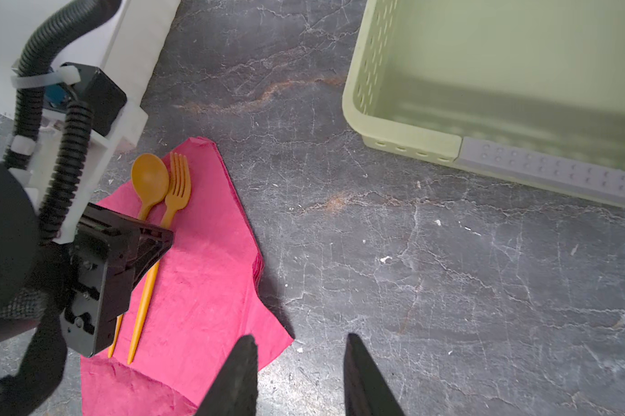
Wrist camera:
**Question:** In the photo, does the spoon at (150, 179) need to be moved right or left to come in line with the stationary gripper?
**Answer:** right

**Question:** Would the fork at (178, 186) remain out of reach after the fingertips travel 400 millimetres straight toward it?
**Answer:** nope

